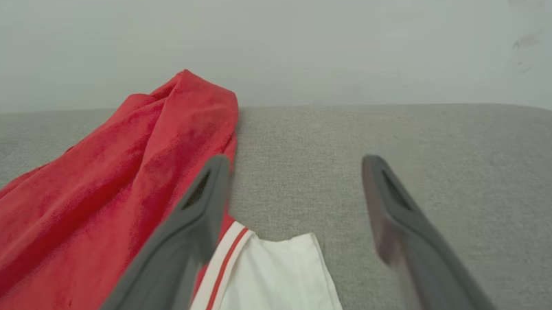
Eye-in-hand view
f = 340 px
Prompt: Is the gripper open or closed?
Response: Open

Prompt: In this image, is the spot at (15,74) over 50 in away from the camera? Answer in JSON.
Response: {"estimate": false}

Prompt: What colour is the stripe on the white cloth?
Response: Red

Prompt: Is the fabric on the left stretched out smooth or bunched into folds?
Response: Bunched into folds

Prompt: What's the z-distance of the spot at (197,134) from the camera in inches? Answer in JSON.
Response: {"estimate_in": 12.7}

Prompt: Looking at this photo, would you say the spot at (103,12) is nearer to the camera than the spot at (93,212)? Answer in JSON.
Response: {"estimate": false}

